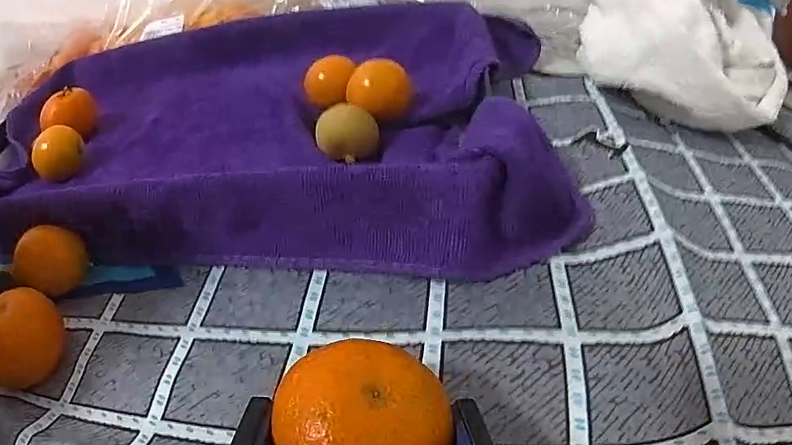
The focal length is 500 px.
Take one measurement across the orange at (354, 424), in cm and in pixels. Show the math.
True size ≈ 4.1 cm
Opposite edges: (270, 411), (452, 441)
Size in pixels = √((452 − 270)² + (441 − 411)²) = 184 px
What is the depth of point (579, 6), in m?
0.333
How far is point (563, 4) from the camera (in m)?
0.336
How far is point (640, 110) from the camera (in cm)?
24.1
